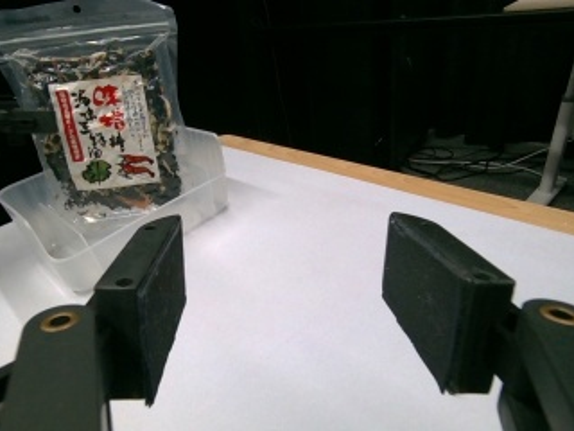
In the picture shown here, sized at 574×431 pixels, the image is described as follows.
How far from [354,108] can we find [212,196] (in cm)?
134.2

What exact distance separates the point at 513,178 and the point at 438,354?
1984mm

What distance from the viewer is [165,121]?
427 mm

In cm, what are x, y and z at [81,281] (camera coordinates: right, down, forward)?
(-20.4, 6.5, 37.0)

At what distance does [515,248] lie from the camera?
37.4cm

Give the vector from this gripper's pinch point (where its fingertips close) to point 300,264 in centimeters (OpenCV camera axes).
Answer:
(1.4, 4.2, 27.4)

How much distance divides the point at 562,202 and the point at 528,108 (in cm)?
59.7

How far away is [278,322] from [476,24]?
980 mm

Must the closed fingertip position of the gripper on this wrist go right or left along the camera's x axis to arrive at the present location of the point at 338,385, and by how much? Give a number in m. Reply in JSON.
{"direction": "right", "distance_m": 0.036}

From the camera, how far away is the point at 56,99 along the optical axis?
1.254 feet

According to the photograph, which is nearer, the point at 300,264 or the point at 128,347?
the point at 128,347

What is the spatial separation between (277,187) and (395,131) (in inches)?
52.74

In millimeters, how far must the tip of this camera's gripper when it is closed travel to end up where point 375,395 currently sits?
197

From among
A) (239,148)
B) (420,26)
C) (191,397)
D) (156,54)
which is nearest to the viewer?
(191,397)

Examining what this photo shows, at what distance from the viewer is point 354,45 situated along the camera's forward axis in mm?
1542

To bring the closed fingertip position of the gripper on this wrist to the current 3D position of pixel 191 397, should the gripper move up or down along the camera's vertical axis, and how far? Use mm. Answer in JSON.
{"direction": "down", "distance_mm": 123}

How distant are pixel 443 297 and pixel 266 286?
29.6 centimetres

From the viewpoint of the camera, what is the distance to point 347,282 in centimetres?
35.9

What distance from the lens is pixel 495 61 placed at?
1.897 meters

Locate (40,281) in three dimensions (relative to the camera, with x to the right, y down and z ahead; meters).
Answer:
(-0.273, 0.073, 0.407)

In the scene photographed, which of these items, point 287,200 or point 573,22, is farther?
point 573,22

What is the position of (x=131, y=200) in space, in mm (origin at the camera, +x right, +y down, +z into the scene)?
(-182, -18, 442)

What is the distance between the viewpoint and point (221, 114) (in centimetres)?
161.5

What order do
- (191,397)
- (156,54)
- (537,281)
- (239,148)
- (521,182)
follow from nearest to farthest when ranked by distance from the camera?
(191,397) < (537,281) < (156,54) < (239,148) < (521,182)

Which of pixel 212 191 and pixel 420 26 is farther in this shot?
pixel 420 26

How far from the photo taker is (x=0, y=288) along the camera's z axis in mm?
404

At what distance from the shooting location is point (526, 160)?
74.94 inches
